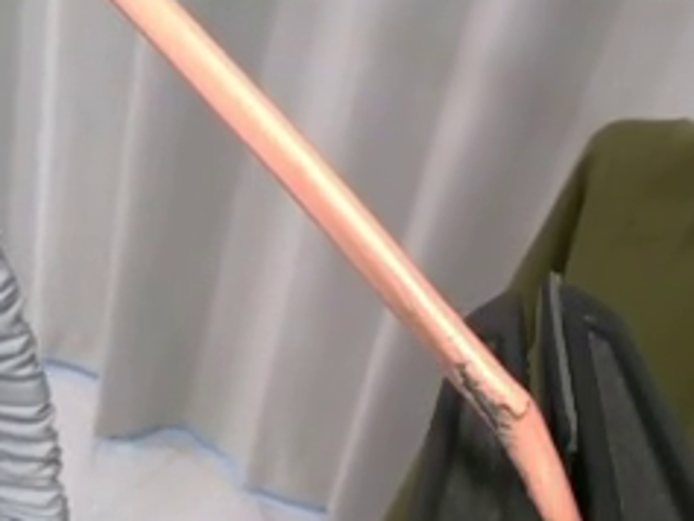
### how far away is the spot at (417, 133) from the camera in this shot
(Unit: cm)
Its depth is about 115.8 cm.

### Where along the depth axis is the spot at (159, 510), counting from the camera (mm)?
It's 1450 mm away.

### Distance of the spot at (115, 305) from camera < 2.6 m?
yep

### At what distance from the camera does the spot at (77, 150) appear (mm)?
1418 mm.

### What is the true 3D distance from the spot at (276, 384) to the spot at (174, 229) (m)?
My estimate is 0.265 m.

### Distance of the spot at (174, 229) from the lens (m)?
Around 1.382 m.

